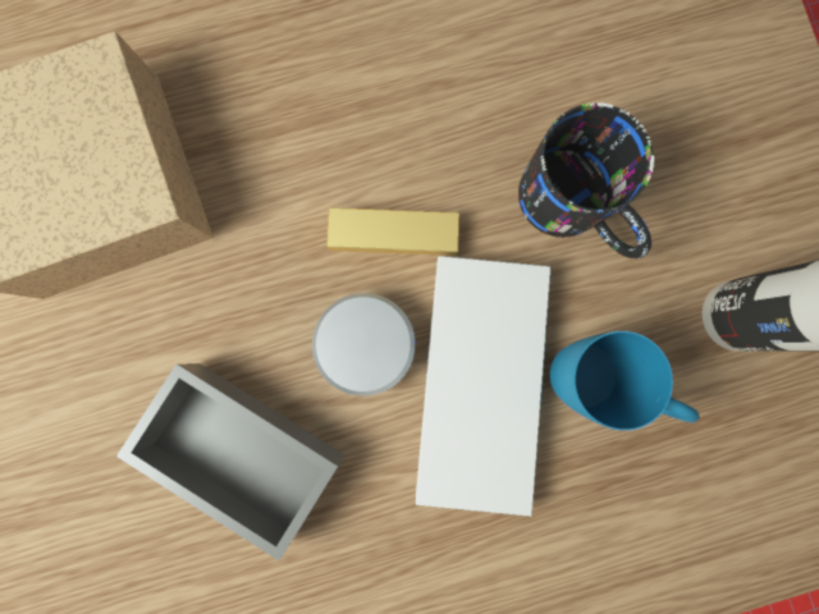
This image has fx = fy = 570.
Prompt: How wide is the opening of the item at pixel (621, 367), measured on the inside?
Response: 0.07m

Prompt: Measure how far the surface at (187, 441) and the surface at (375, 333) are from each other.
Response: 0.19m

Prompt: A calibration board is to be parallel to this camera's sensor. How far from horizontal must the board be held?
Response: 5°

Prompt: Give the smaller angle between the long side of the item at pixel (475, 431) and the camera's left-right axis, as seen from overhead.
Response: 85°

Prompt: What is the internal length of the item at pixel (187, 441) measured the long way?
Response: 0.14m

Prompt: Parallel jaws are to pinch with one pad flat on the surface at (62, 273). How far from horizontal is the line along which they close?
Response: 0°

